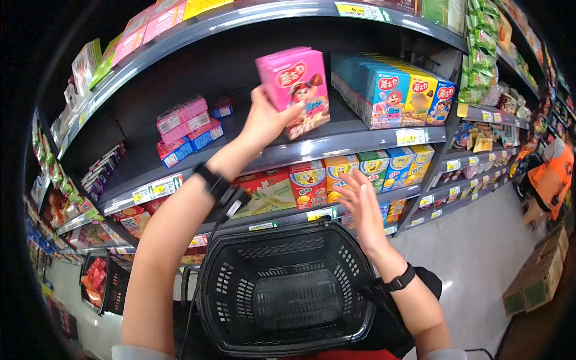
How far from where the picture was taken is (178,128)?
1.177 feet

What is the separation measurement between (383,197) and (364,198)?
0.51 m

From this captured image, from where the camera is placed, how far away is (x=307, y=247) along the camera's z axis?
60.4cm

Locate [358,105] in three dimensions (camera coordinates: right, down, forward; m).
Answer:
(0.128, -0.210, 0.394)

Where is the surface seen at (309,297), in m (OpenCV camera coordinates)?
(0.018, 0.446, 0.703)

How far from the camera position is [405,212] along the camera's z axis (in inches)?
29.70

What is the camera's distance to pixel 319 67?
0.763 feet

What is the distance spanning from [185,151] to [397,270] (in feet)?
1.65

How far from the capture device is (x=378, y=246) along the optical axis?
25.0 centimetres

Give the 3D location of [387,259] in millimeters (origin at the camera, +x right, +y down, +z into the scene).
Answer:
(126, 100, 248)

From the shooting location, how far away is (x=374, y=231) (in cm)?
24.8

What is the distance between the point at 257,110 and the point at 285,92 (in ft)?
0.16

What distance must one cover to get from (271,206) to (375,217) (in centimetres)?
36.3

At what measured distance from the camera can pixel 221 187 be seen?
23.8 centimetres

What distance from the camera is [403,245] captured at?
840 millimetres

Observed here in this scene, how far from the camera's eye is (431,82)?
0.28 meters
